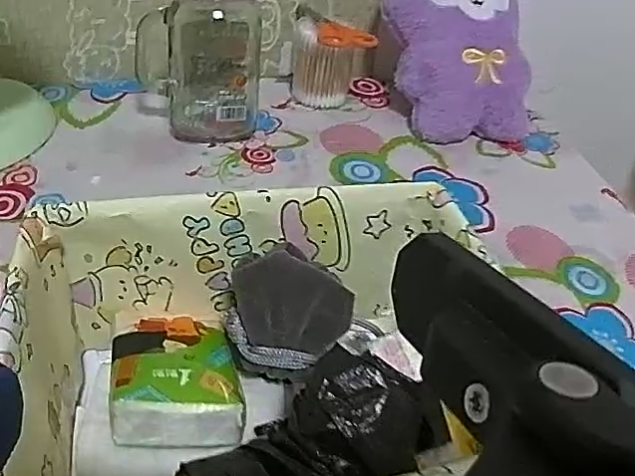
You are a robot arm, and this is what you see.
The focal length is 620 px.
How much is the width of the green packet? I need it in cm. 5.2
